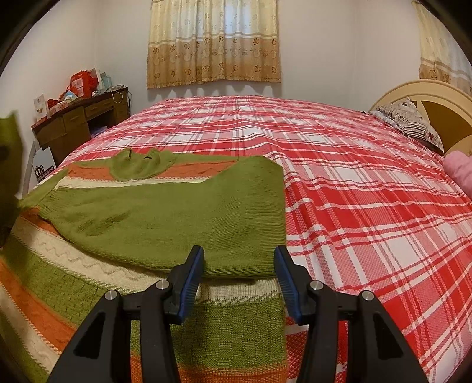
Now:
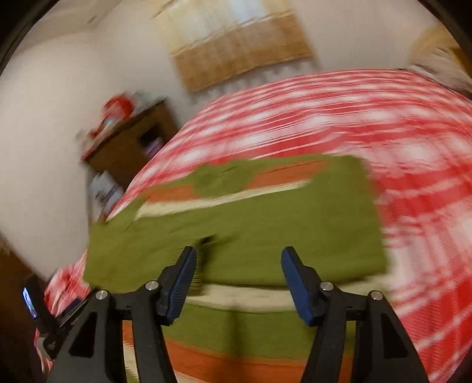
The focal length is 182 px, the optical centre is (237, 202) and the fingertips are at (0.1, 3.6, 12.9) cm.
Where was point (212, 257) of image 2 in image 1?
[100, 233]
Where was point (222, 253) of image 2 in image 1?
[112, 230]
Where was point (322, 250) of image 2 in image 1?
[211, 243]
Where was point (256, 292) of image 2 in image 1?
[129, 273]
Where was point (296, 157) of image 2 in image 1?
[214, 156]
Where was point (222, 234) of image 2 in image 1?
[119, 213]
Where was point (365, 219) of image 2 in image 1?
[264, 220]
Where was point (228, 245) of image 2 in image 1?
[120, 224]
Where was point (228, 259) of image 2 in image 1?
[116, 236]
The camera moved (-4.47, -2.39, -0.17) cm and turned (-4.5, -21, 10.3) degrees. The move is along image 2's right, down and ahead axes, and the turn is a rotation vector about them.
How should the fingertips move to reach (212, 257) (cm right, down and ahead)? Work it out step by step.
In image 1: (100, 233)
Lens distortion: too large to triangulate
Depth ≈ 19.0 cm
Right of the camera ≈ -2.7 cm
Down from the camera ≈ 6.0 cm
From the fingertips = (right, down, depth) - fingertips = (-2.7, 6.0, 19.0) - (0.1, 3.6, 12.9) = (-2.8, 2.4, 6.1) cm
Between the fingers? no
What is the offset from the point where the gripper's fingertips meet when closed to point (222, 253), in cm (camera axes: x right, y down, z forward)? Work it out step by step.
In image 1: (112, 230)
Lens distortion: too large to triangulate
Depth ≈ 18.8 cm
Right of the camera ≈ -1.6 cm
Down from the camera ≈ 5.5 cm
From the fingertips = (right, down, depth) - fingertips = (-1.6, 5.5, 18.8) - (0.1, 3.6, 12.9) = (-1.7, 1.9, 5.9) cm
Between the fingers? no
